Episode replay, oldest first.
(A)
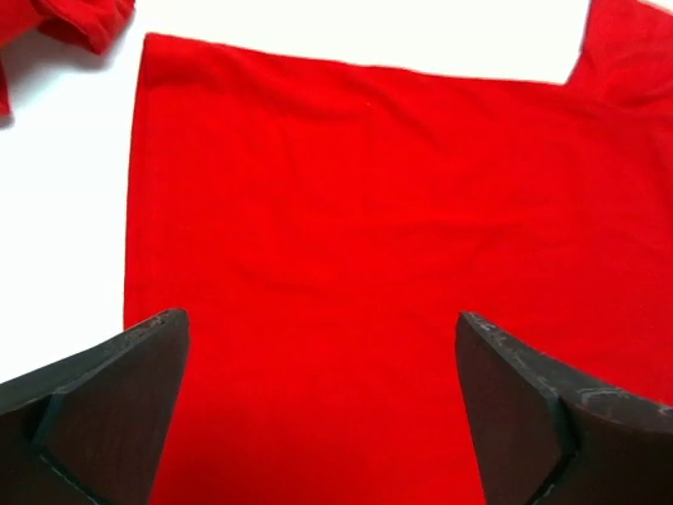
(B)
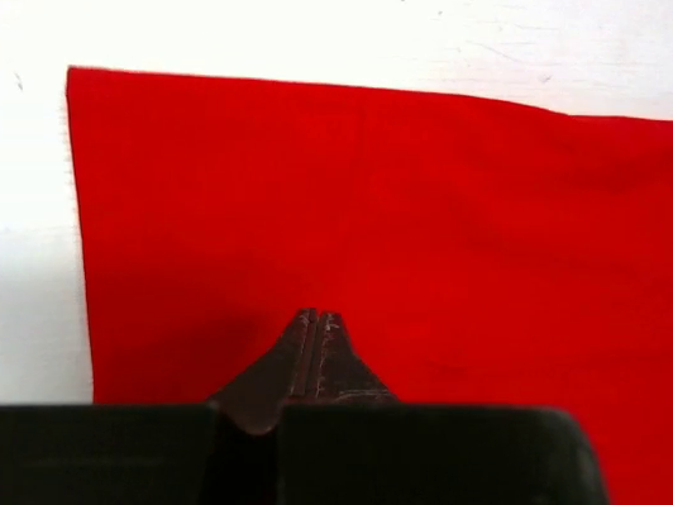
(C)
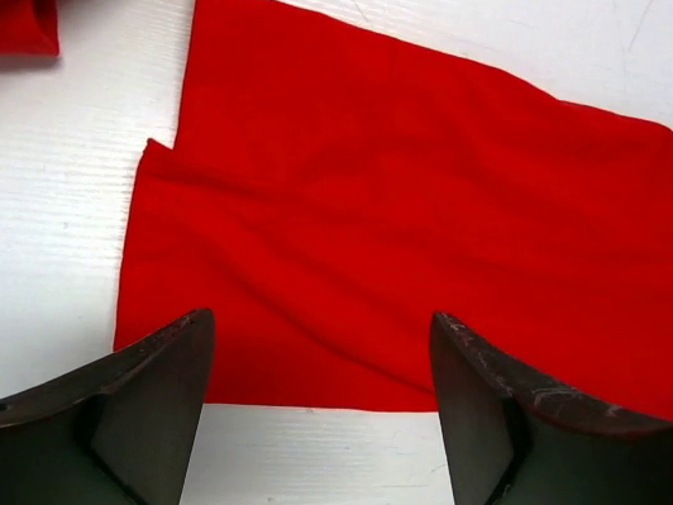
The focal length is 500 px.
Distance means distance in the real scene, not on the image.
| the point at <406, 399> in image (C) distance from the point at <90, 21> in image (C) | 261 mm. |
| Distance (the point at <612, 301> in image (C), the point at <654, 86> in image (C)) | 161 mm. |
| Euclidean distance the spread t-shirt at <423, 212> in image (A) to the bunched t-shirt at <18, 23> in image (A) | 290 mm. |
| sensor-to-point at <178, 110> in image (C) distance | 261 mm. |
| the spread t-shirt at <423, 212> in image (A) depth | 383 mm. |
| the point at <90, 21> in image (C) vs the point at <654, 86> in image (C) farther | The point at <654, 86> in image (C). |
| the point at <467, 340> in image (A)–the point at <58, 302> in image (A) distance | 281 mm. |
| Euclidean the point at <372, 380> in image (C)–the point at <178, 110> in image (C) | 179 mm. |
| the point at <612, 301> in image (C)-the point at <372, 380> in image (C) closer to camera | The point at <372, 380> in image (C). |
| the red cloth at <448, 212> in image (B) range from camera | 231 mm. |
